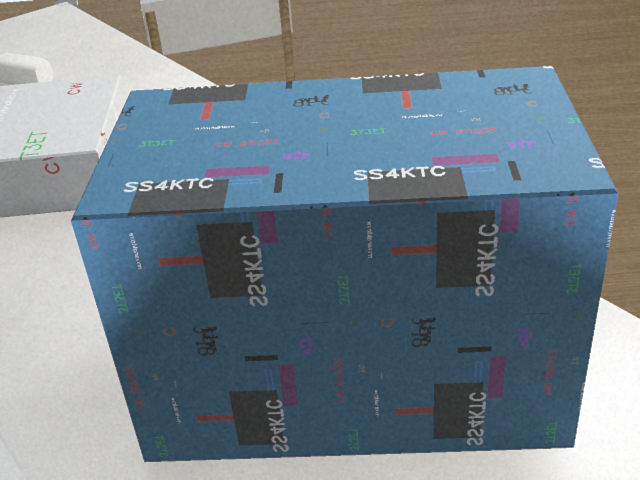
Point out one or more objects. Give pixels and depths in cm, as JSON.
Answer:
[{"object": "box", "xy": [350, 264], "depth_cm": 18.5}]

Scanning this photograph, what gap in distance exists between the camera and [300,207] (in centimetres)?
17.7

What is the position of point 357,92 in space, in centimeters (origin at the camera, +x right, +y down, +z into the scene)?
(1.0, -4.0, 21.9)

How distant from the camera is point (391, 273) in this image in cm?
18.7

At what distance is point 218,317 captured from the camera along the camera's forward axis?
19.5 centimetres

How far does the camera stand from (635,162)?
2976 mm

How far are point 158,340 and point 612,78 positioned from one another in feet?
12.014

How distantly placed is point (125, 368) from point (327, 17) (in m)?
4.335

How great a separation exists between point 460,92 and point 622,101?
3.416m

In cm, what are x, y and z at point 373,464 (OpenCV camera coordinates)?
(1.5, 6.2, 22.3)

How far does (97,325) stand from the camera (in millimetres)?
278

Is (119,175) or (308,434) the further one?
(308,434)

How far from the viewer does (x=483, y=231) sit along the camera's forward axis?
0.179m

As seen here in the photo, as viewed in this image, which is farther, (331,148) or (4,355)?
(4,355)

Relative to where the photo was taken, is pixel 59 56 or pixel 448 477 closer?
pixel 448 477

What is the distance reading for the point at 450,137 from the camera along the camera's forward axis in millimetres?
196

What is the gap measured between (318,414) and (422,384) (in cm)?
2.9

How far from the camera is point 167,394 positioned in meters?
0.212
